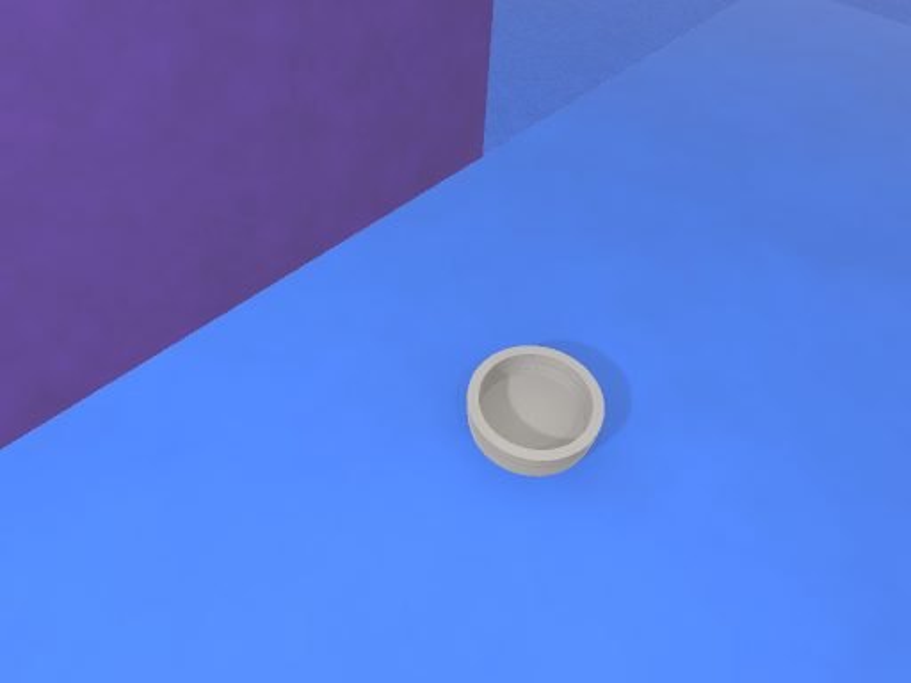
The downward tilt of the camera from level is 51 deg.
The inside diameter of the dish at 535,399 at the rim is 48 millimeters.
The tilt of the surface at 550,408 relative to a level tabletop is 0 deg.
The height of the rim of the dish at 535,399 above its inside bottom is 14 millimeters.
